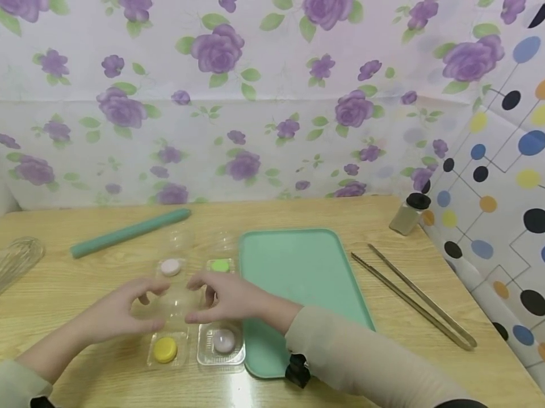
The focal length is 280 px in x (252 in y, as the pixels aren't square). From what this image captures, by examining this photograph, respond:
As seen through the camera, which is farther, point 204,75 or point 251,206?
point 251,206

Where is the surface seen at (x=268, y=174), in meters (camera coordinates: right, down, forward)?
(-0.010, -0.078, 0.672)

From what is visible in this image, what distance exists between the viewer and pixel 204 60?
18.59 inches

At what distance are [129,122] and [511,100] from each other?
66.8 centimetres

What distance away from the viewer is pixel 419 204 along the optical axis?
2.046 ft

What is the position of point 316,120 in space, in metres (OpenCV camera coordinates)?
(0.090, -0.192, 0.591)

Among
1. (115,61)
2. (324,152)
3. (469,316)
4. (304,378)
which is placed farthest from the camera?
(324,152)

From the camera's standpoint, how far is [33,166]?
544mm

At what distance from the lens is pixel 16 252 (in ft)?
1.707

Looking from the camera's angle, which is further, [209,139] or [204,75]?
[209,139]

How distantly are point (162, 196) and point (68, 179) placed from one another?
0.207 m

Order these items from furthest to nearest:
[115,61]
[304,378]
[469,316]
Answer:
[469,316] → [115,61] → [304,378]

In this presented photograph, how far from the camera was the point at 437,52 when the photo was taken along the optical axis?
1.785 feet

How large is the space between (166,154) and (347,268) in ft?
1.515

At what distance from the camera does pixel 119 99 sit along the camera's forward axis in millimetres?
491

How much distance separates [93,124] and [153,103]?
124mm

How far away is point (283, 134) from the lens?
600 mm

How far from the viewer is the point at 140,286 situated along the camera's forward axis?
1.279ft

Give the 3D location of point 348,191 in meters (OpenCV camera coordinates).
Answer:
(0.199, -0.037, 0.759)

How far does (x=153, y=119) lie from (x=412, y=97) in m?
0.529

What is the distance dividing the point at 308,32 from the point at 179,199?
46.8 cm

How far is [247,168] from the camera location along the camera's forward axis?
2.131ft
